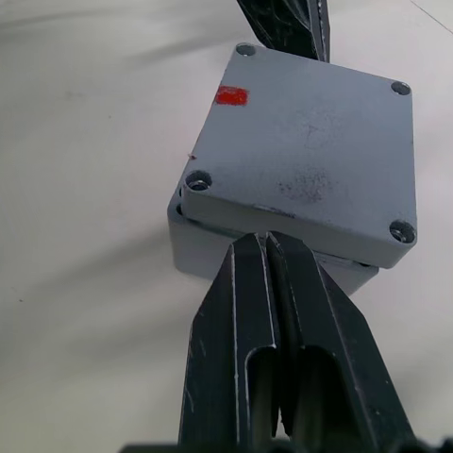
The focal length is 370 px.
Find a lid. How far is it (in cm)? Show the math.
Position in the image: (310, 170)
Opposite edges: (203, 128), (414, 180)
Apparent size = sqrt((414 - 203)^2 + (180 - 128)^2) = 217 px
Actual size ≈ 6.7 cm
Depth = focal length * actual size / apparent size = 370 * 6.7 / 217 = 11.4 cm
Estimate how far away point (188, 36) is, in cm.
22.4
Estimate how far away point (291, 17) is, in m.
0.150
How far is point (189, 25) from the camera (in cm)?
23.1
